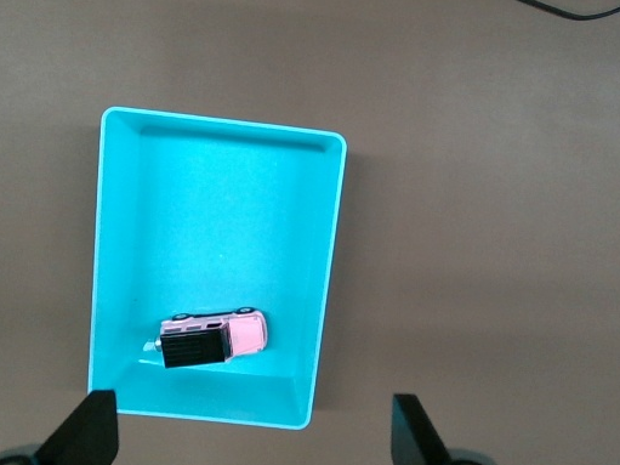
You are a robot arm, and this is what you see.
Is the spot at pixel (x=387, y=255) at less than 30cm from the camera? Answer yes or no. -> No.
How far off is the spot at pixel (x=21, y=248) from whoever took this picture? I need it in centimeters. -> Depth: 55.6cm.
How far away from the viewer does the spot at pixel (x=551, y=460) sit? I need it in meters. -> It's roughly 0.648m from the lens.
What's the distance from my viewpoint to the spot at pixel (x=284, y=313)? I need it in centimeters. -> Somewhere near 58.8cm.
